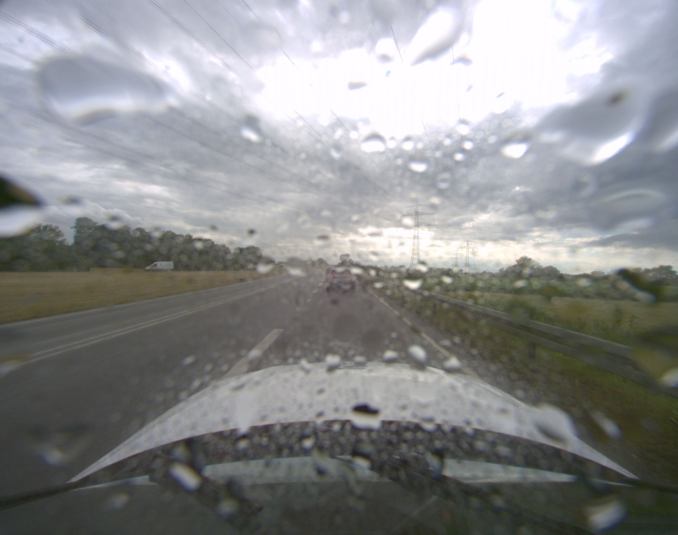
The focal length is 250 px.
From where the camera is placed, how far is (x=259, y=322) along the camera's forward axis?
715cm

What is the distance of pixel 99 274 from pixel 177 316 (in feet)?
164

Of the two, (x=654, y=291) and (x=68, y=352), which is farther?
(x=654, y=291)

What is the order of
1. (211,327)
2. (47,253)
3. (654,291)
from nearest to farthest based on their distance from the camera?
(211,327)
(654,291)
(47,253)

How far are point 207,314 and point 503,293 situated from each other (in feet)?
142

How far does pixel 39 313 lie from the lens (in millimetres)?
9703

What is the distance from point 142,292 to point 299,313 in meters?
15.1

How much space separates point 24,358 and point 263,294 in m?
10.7

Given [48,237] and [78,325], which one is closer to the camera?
[78,325]

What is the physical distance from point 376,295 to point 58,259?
84.1m

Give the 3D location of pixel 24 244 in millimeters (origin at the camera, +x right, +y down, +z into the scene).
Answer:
(-70392, -4570, 55886)

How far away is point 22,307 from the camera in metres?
10.8

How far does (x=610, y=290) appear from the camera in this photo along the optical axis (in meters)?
43.2

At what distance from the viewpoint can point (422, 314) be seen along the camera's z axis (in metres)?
8.16

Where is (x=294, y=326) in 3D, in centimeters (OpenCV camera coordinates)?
(-129, 156, 659)

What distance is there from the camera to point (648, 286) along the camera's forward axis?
41.8 meters

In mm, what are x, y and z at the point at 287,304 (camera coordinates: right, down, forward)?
(-2328, 1588, 10498)

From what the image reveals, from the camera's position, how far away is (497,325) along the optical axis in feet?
14.5

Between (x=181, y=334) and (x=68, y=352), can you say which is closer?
(x=68, y=352)

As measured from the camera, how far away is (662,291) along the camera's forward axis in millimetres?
49879

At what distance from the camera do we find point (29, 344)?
541 cm

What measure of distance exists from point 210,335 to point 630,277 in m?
62.3

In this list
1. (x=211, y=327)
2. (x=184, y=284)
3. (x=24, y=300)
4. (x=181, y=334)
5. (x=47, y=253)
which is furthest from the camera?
(x=47, y=253)
